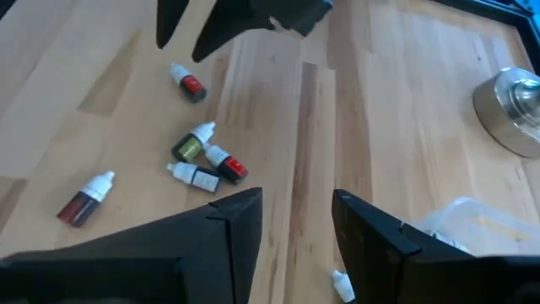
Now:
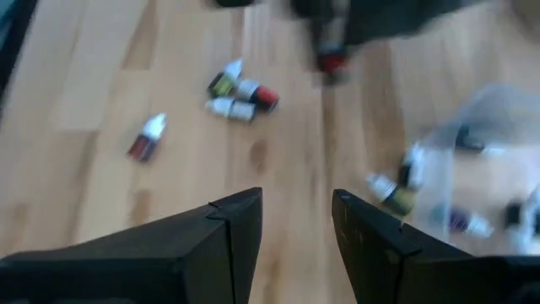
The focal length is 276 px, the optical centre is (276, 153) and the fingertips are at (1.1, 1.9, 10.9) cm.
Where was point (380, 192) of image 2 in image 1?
[344, 293]
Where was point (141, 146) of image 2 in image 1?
[78, 207]
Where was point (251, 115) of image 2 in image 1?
[215, 186]
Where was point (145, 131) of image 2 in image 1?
[87, 189]
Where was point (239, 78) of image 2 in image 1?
[208, 143]
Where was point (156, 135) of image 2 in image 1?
[100, 195]
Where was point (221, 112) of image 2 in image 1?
[182, 178]
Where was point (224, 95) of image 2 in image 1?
[188, 160]
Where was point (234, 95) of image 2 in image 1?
[200, 163]
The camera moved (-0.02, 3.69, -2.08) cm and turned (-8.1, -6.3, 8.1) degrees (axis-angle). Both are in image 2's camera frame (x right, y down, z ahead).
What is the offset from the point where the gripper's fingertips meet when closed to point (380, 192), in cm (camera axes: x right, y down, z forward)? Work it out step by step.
Match in image 1: (344, 293)
Lens distortion: small
Corrected for the turn = (344, 293) rotated by (8.1, 6.3, -8.1) degrees = (388, 239)
Shift in y = 239 − 192 = 47 px
Pixels from centre = 239 − 153 = 86 px
Depth = (focal length × move down − pixels from centre × move ahead) / shift = (276 × 3.69 − 86 × (-2.08)) / 47 = (1018.44 − (-178.88)) / 47 = 1197.32 / 47 = 25.5 cm
Right of the camera = (x − centre x) × depth / focal length = (380 − 276) × 25.5 / 276 = 9.6 cm
Down from the camera = (y − centre y) × depth / focal length = (192 − 153) × 25.5 / 276 = 3.6 cm
Offset = (right, down, depth) − fingertips = (9.6, 3.6, 25.5) − (1.1, 1.9, 10.9) = (8.5, 1.7, 14.6) cm
Is that point where the fingertips would close? no
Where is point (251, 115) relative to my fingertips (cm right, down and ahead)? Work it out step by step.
Match in image 1: (215, 186)
Lens distortion: small
Corrected for the turn = (215, 186) rotated by (8.1, 6.3, -8.1) degrees = (249, 153)
Shift in y = 153 − 115 = 38 px
Pixels from centre = 153 − 153 = 0 px
Depth = (focal length × move down − pixels from centre × move ahead) / shift = (276 × 3.69 − 0 × (-2.08)) / 38 = (1018.44 − 0) / 38 = 1018.44 / 38 = 26.8 cm
Right of the camera = (x − centre x) × depth / focal length = (251 − 276) × 26.8 / 276 = -2.4 cm
Down from the camera = (y − centre y) × depth / focal length = (115 − 153) × 26.8 / 276 = -3.7 cm
Offset = (right, down, depth) − fingertips = (-2.4, -3.7, 26.8) − (1.1, 1.9, 10.9) = (-3.5, -5.6, 15.9) cm
Is that point where the fingertips would close? no
